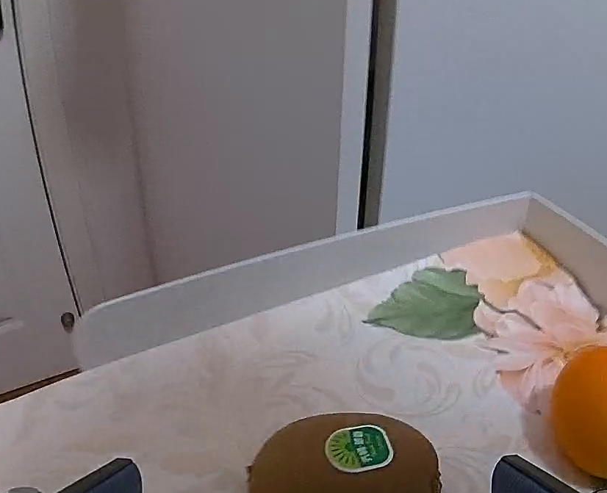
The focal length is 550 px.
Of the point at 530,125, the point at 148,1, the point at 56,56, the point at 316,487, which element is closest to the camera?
the point at 316,487

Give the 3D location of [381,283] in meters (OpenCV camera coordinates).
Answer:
(0.042, 0.019, 0.295)

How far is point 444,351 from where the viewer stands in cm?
26.0

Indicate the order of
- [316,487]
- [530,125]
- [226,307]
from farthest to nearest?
[530,125]
[226,307]
[316,487]

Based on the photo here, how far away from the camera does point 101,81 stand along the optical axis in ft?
3.240

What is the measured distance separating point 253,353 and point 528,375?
13.4 centimetres

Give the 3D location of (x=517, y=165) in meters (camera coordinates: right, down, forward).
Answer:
(0.177, -0.072, 0.433)

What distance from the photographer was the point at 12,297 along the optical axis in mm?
1099

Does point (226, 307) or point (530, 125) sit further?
point (530, 125)

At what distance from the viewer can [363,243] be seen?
0.283m

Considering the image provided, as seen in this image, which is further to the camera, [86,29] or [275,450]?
[86,29]

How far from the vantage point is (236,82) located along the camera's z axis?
48.2cm

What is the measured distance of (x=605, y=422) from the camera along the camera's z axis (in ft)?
0.584

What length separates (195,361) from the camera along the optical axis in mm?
249

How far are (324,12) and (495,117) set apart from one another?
15.7 cm

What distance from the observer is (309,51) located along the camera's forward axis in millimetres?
348

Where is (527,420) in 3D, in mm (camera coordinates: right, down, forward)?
(100, 75, 222)

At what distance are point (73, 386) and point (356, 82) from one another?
23.3cm

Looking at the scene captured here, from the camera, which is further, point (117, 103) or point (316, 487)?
point (117, 103)

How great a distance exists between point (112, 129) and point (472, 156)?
0.839 m

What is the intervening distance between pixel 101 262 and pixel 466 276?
1.030 m

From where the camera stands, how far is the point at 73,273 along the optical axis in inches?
45.30

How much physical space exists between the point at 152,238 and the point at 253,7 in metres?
0.854
